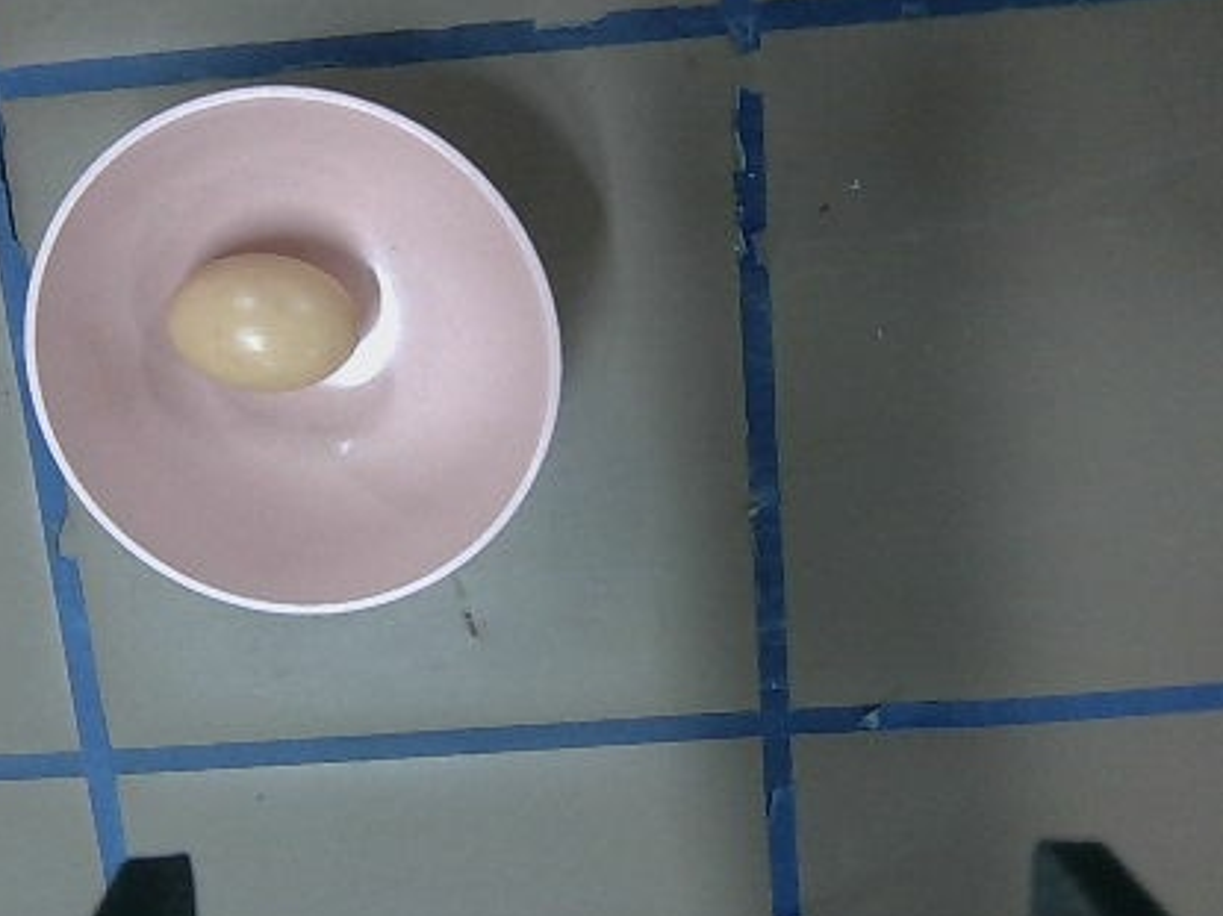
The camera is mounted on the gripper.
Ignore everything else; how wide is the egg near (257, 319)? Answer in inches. ~2.2 in
